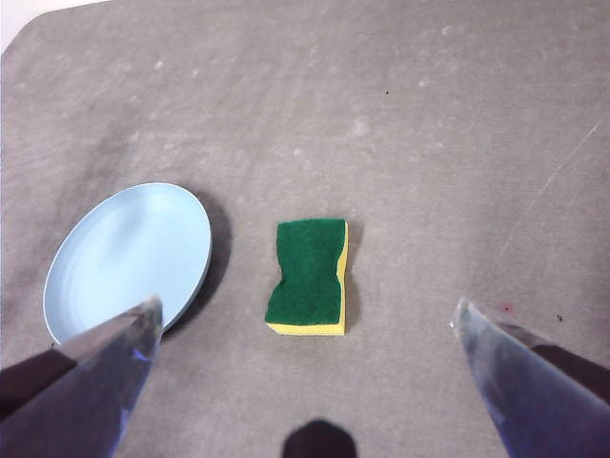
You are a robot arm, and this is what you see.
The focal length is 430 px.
I'd like the distance from the camera to pixel column 343, row 327. No need to be exact. Spell it out. -> three hundred sixty millimetres
What's the camera depth reading for pixel column 565, row 17? No need to be exact. Spell it out. -> four hundred sixty-seven millimetres
Distance of pixel column 282, row 33 from the lens? No need to be exact. Spell it out. -> six hundred eleven millimetres
What's farther from the viewpoint: pixel column 430, row 247 or pixel column 536, row 444? -> pixel column 430, row 247
Which sits in front relative to the camera, pixel column 165, row 207 or pixel column 207, row 36? -> pixel column 165, row 207
